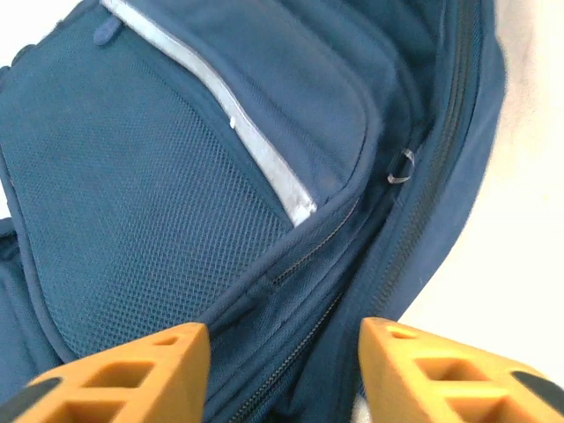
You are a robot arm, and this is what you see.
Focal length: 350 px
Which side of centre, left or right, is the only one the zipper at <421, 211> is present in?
Right.
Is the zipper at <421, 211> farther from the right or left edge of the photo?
Left.
